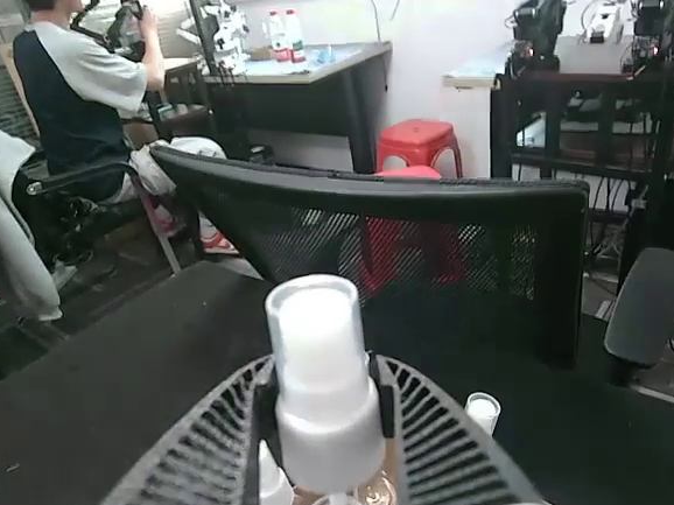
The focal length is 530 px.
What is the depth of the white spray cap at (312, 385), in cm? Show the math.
Actual size ≈ 2.0 cm
Opposite edges: (280, 390), (369, 377)
Apparent size = √((369 − 280)² + (390 − 377)²) = 90 px
Distance = focal length × actual size / apparent size = 530 × 2.0 / 90 = 11.8 cm
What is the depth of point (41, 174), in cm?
162.3
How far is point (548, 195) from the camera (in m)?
0.369
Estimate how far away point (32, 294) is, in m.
1.521
